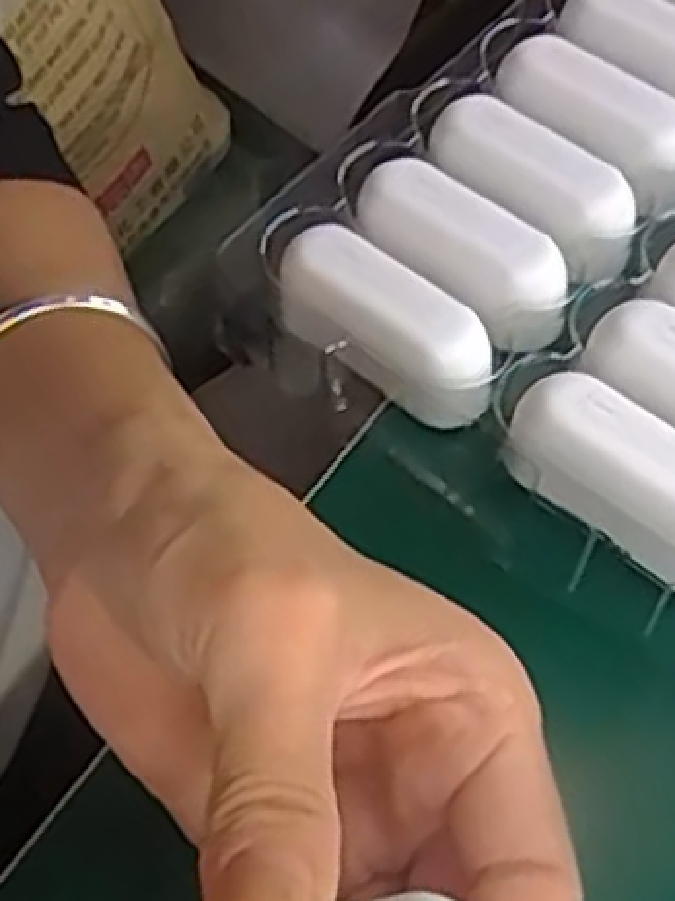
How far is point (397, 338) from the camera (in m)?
0.286
